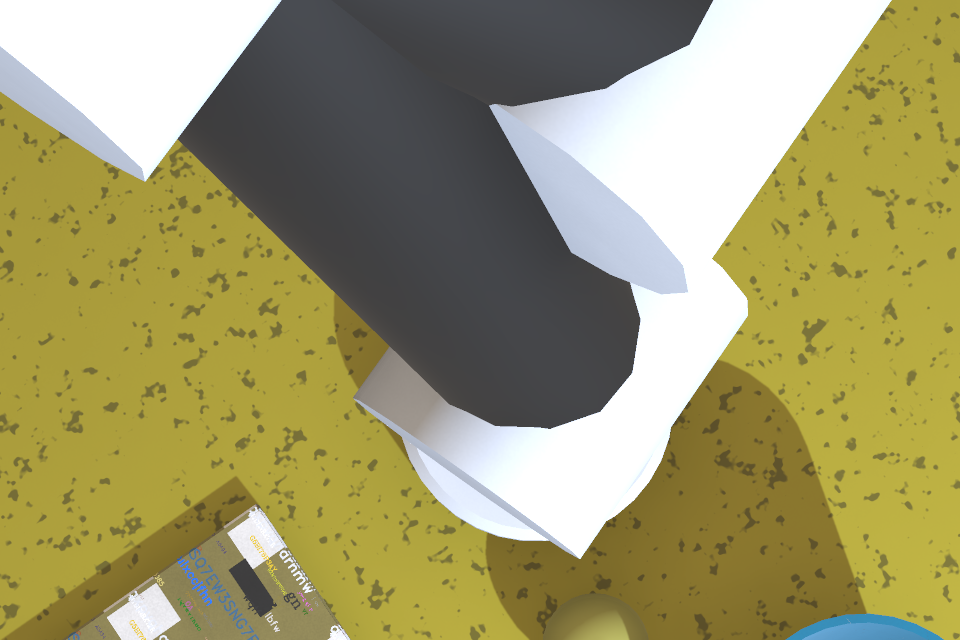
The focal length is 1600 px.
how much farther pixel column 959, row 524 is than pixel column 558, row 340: 25.3 cm
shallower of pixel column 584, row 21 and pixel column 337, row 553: pixel column 584, row 21
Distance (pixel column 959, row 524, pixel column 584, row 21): 42.3 cm
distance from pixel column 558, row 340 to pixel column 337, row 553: 27.7 cm
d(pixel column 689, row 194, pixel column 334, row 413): 36.0 cm
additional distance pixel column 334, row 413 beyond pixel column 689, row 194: 34.3 cm
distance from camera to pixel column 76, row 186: 64.0 cm
